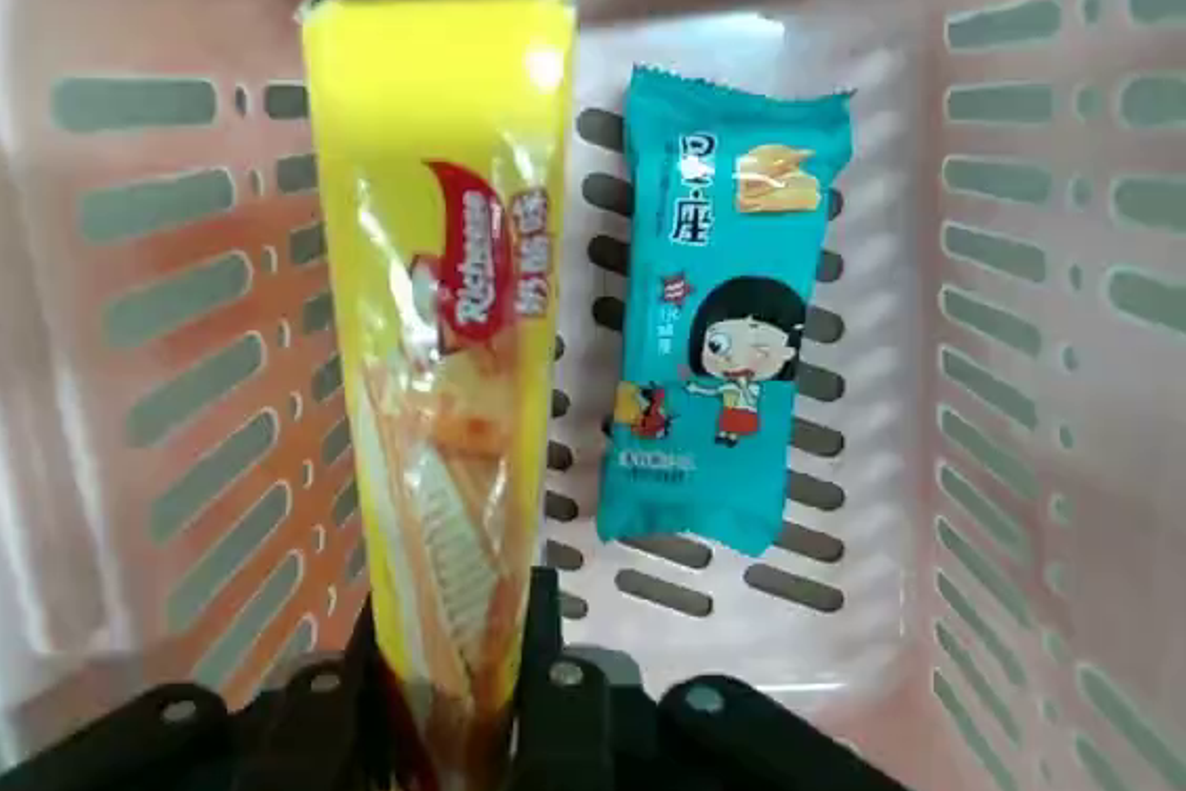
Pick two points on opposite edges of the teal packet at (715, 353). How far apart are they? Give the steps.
Actual size ≈ 11.9 cm
Edge pixels: (697, 534), (742, 90)
Size in the image = √((742 − 697)² + (534 − 90)²) = 446 px
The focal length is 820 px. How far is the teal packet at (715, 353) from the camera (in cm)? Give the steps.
Distance = focal length × actual size / size in the image = 820 × 11.9 / 446 = 21.9 cm
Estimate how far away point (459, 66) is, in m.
0.096
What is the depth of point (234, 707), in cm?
15.3
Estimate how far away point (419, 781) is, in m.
0.108
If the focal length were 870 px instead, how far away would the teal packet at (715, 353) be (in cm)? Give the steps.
Distance = focal length × actual size / size in the image = 870 × 11.9 / 446 = 23.2 cm
